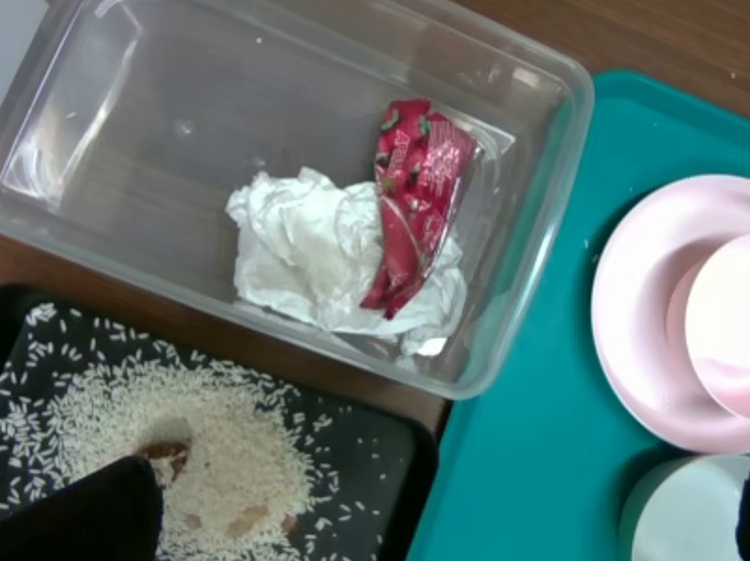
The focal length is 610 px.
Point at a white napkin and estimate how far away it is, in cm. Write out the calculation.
Location: (311, 249)
Edge pixels: (323, 327), (367, 182)
Size in pixels = sqrt((367 - 323)**2 + (327 - 182)**2) = 152 px
Physical size ~ 8.9 cm
Depth = focal length * physical size / size in pixels = 610 * 8.9 / 152 = 35.7 cm
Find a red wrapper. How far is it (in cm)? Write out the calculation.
Location: (423, 146)
Edge pixels: (374, 307), (435, 114)
Size in pixels = sqrt((435 - 374)**2 + (307 - 114)**2) = 202 px
Physical size ~ 12.0 cm
Depth = focal length * physical size / size in pixels = 610 * 12.0 / 202 = 36.2 cm
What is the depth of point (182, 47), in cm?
37.9
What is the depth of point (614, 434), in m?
0.408
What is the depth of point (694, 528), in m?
0.403
